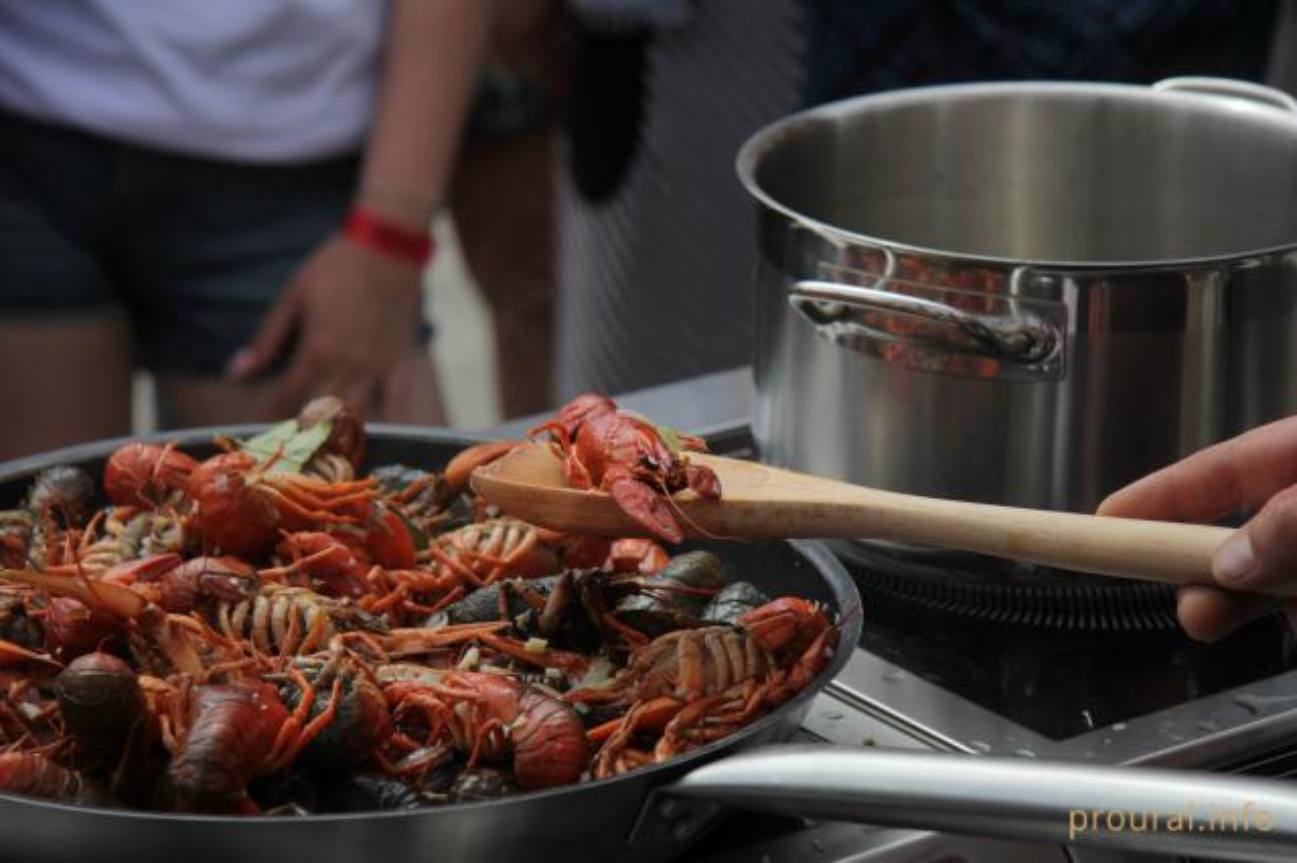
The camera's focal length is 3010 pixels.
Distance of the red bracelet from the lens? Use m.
1.92 meters.
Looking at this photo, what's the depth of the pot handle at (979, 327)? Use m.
1.20 meters.
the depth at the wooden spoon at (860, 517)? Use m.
1.15 meters.
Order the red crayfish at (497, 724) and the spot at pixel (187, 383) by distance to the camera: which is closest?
The red crayfish at (497, 724).
